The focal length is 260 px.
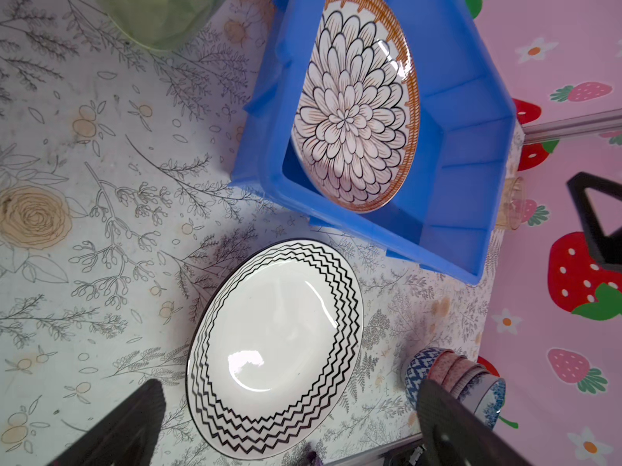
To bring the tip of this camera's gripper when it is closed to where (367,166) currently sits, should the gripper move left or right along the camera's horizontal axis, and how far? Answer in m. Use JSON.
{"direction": "right", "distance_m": 0.075}

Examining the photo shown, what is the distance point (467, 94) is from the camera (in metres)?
0.382

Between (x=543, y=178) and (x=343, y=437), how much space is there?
796mm

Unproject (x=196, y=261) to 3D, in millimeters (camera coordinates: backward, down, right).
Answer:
(-228, 25, -105)

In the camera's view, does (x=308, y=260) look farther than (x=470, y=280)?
No

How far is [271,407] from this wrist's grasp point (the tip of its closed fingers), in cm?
23.3

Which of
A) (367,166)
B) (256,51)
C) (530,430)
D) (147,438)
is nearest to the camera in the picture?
(147,438)

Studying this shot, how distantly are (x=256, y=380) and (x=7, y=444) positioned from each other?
0.192 m

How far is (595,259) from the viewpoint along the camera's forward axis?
0.274 metres

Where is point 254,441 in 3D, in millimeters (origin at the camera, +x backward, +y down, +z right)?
(-249, 195, -58)

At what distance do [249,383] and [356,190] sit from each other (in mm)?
235

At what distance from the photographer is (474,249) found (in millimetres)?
384

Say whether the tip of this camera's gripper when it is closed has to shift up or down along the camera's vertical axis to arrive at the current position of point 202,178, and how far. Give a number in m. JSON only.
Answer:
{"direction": "up", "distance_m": 0.099}

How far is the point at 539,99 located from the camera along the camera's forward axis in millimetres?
681

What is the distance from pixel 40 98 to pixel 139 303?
147 mm

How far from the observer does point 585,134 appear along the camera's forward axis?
28.04 inches

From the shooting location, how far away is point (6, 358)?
15.4 centimetres

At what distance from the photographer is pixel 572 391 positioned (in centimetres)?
60.4

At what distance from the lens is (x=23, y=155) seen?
155 millimetres

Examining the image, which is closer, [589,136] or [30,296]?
[30,296]

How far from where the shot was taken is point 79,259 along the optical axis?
0.176 meters

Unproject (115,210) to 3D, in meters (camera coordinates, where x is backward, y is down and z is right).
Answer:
(-0.187, -0.016, -0.149)

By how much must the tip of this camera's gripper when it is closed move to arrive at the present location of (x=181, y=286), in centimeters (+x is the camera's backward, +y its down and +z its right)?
(-13.0, -1.0, -10.8)

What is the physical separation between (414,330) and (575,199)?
292mm

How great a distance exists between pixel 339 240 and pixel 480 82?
26.2 cm

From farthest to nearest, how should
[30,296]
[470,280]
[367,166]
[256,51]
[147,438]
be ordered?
[470,280] > [367,166] > [256,51] > [30,296] > [147,438]

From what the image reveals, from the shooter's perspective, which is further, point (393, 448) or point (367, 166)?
point (393, 448)
